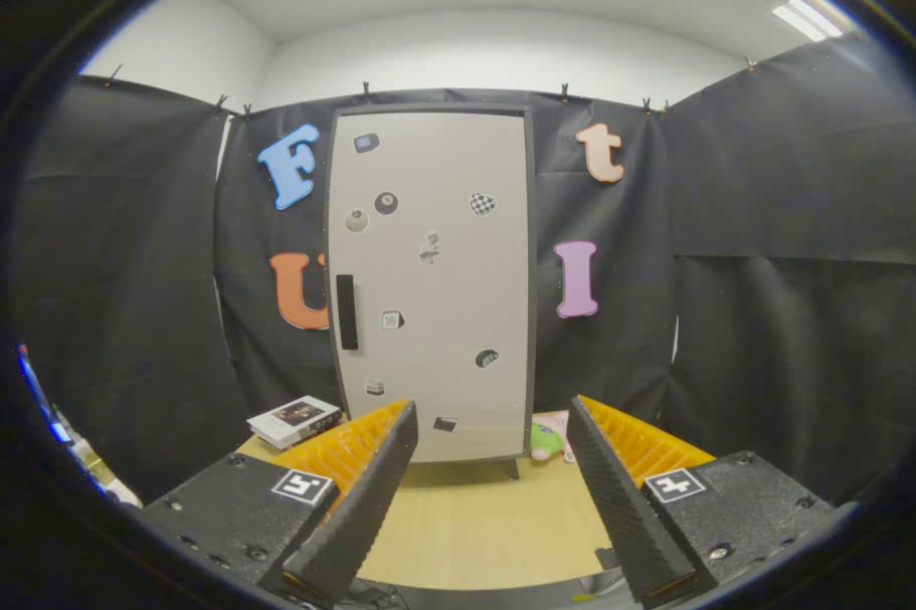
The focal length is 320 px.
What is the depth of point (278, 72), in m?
1.06
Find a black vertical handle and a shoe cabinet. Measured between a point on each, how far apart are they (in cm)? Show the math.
Black vertical handle: at (346, 312), depth ≈ 55.5 cm
Shoe cabinet: at (431, 284), depth ≈ 57.6 cm
Offset in the image plane ≈ 16.9 cm
Depth offset = 57.6 - 55.5 = 2.1 cm
Distance = √(offset in the image plane² + depth offset²) = √(16.9² + 2.1²) = 17.0 cm
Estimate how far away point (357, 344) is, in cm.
56.0
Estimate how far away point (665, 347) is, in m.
1.13
